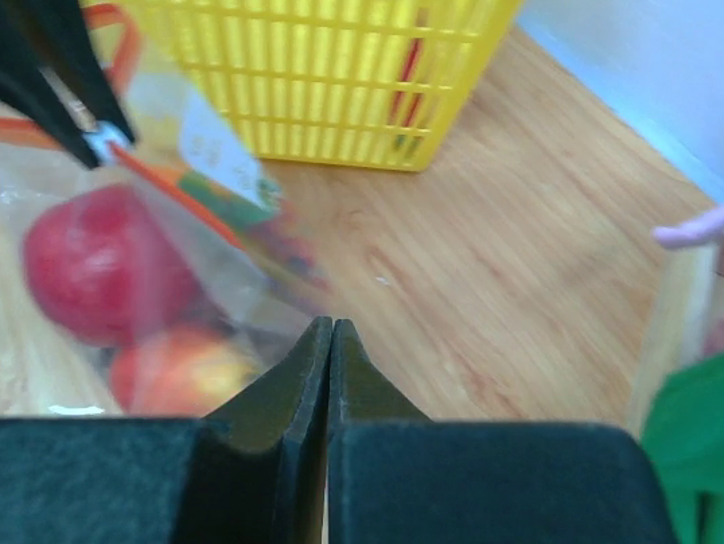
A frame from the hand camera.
**What's the depth of the point at 162,133 in this frame? Give it in centimetres. No need to be exact.**
23

**What depth would a depth sensor at the camera report for the point at 617,193? Give it in centimetres. No need to be exact.**
52

**Which is the more faraway one, the point at 369,408 or the point at 708,532?**
point at 708,532

**i need the depth for the point at 174,388
Give it in centimetres. No need to be exact.**
24

**Between the point at 433,260 and the point at 162,133, how far is it? Give it in centimetres. No need to be exact.**
27

**What's the depth to the point at 491,212? Give it in centimetres. No need to be exact.**
48

